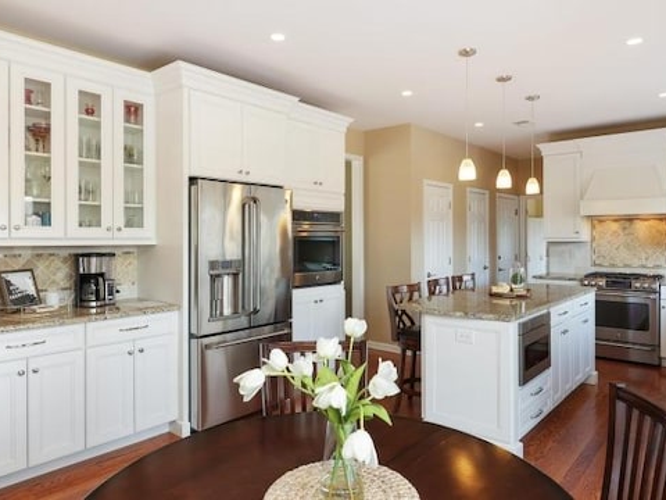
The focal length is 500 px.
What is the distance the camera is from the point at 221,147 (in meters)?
3.64

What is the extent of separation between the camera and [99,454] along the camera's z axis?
318 cm

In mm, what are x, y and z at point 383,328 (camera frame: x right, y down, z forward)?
(611, 943, 5965)

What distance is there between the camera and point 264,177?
13.0 ft

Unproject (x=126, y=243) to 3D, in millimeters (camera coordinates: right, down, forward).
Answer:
(-1453, -45, 3523)

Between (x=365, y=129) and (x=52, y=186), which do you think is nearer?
(x=52, y=186)

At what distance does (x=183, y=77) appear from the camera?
340 cm

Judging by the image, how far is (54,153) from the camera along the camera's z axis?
10.4ft

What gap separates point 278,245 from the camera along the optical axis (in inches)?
156

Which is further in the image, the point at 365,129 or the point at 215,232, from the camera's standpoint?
the point at 365,129

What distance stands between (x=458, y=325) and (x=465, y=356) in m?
0.20

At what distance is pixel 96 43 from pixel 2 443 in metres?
2.61

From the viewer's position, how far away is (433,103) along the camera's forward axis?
4.95 m

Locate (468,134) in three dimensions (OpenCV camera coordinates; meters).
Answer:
(1.74, -1.49, 6.35)

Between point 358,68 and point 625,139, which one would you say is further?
point 625,139

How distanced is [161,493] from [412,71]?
3643mm

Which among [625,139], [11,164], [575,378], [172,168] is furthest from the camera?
[625,139]

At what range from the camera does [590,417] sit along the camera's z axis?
12.3ft

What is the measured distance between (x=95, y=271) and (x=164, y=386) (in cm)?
93

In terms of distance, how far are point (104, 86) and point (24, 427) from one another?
7.17 ft

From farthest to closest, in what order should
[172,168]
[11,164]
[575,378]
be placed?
[575,378]
[172,168]
[11,164]

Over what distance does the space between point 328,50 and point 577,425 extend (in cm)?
328

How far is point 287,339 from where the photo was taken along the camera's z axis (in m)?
4.02
